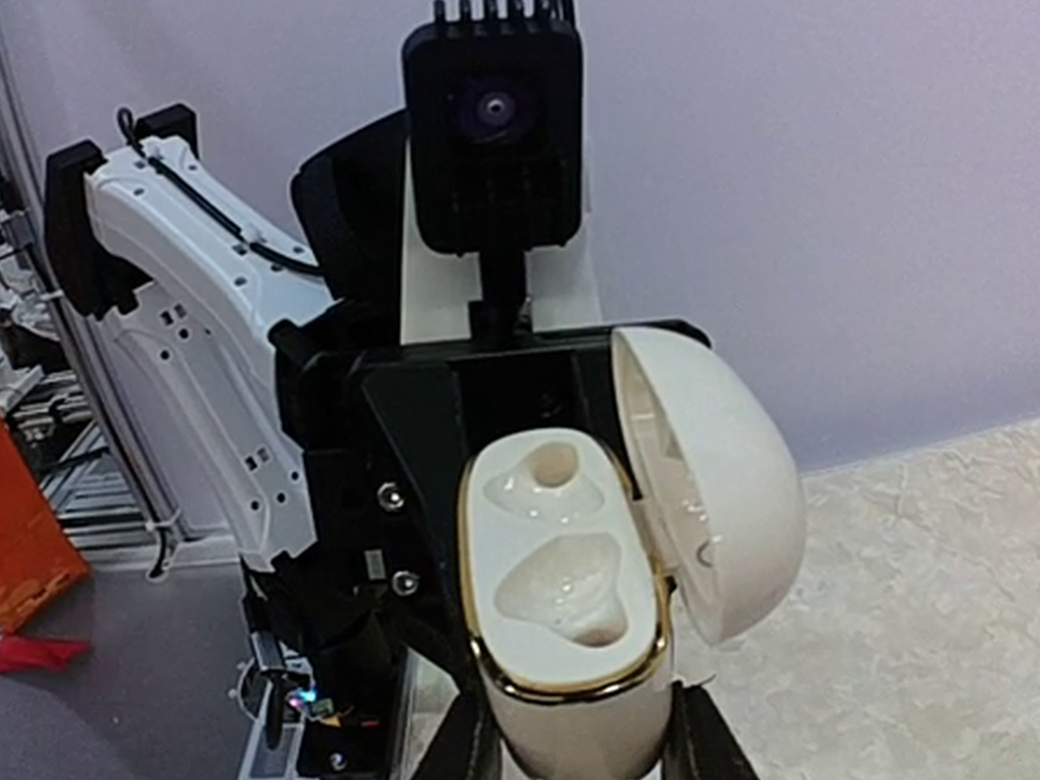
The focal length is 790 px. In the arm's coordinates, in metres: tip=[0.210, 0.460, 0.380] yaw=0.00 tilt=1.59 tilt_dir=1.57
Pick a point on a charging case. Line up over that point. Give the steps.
Charging case: pixel (575, 561)
Spot straight below the gripper: (580, 722)
Offset right in the picture ≈ 0.004 m
Offset up in the picture ≈ 0.004 m
Picture right, in the arm's axes = (cos(yaw), sin(yaw)) = (cos(0.00), sin(0.00)) = (1.000, 0.000)
Picture up, in the arm's axes = (-sin(yaw), cos(yaw)) = (0.000, 1.000)
Move = offset right · picture right + offset up · picture up = 0.004 · (1.000, 0.000) + 0.004 · (0.000, 1.000) = (0.004, 0.004) m
Target = tip + move = (0.210, 0.460) + (0.004, 0.004) = (0.214, 0.464) m
Distance to move = √(0.004² + 0.004²) = 0.006 m
Lined up to begin with (within 0.02 m)? 0.006 < 0.02, so yes
